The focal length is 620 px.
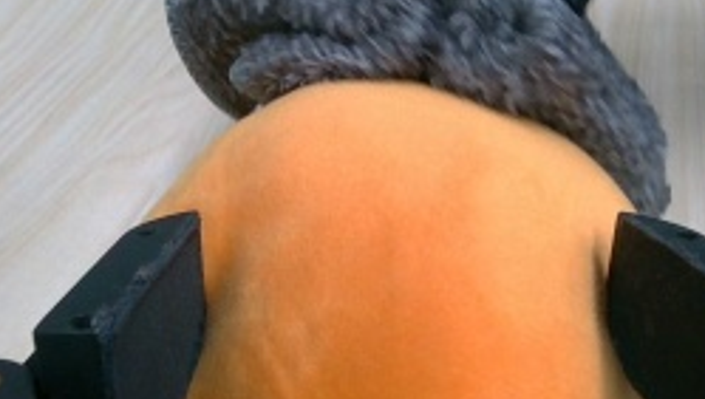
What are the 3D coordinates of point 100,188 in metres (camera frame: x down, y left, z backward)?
(-0.004, 0.094, -0.229)

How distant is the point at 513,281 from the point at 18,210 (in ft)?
0.64

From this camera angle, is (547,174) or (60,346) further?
(547,174)

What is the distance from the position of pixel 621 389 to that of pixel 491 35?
0.248 feet

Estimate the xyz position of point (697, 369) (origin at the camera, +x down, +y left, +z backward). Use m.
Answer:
(0.021, -0.043, -0.076)

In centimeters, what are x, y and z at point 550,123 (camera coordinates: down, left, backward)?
(-1.7, -4.3, -13.5)

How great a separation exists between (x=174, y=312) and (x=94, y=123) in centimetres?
19.3

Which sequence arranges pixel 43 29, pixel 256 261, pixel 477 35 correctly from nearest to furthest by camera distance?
pixel 256 261 → pixel 477 35 → pixel 43 29

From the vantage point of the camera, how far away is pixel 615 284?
9.5 cm

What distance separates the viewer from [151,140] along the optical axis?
0.25 metres

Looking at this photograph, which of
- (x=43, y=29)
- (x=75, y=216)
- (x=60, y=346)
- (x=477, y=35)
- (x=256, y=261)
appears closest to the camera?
(x=60, y=346)

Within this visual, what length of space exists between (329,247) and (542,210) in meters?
0.04

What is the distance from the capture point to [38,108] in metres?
0.26

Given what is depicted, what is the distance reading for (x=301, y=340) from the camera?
0.09 meters

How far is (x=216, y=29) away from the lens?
153 mm

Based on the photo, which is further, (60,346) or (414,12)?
(414,12)

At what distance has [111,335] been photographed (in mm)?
64

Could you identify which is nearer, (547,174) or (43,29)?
(547,174)

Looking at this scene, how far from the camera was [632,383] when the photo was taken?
89mm

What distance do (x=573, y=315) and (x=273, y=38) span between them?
3.60 inches

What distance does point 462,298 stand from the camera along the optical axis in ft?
0.28

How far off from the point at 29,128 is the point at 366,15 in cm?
17.4

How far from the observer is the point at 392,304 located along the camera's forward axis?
8.7 cm
